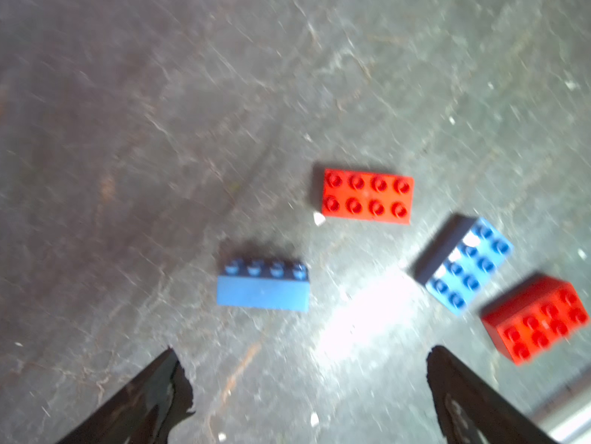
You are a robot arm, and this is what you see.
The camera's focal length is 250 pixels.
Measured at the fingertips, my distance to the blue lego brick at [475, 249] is 6.1 inches.
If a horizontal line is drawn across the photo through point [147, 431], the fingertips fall above it.
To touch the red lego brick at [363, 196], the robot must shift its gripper 1.7 inches to the right, 0.7 inches up and 4.2 inches forward.
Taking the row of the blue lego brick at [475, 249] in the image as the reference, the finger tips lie below it.
